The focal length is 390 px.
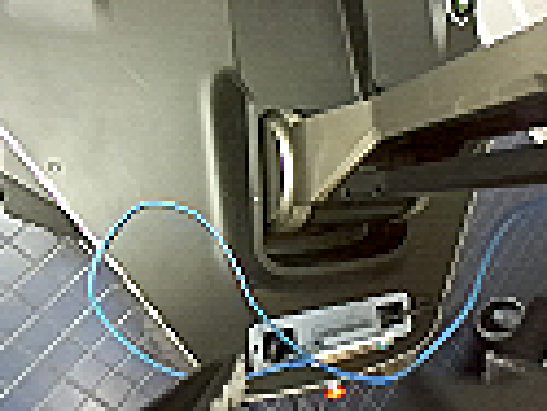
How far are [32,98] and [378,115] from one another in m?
0.298

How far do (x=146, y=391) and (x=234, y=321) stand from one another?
0.398 meters

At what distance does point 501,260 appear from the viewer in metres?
1.098

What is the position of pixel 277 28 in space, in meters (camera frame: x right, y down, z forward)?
(0.006, -0.224, 0.501)

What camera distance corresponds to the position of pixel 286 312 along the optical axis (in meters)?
0.425

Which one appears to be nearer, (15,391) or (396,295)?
(396,295)

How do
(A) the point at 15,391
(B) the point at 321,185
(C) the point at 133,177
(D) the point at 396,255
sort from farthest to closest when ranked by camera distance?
(A) the point at 15,391 > (D) the point at 396,255 > (C) the point at 133,177 > (B) the point at 321,185

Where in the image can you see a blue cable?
[159,203]

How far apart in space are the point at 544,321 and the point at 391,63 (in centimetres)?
73.0

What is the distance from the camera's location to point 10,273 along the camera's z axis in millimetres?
608

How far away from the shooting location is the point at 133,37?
39.5cm

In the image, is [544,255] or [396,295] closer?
[396,295]

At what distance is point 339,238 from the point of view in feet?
1.656

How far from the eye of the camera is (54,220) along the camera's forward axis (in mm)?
418

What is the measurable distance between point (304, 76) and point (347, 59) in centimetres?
7.8

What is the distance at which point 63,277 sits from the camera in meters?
0.637

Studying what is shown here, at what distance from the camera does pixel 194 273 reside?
1.277 ft

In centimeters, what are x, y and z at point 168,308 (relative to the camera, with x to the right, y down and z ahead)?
(-10.0, 9.8, 37.5)
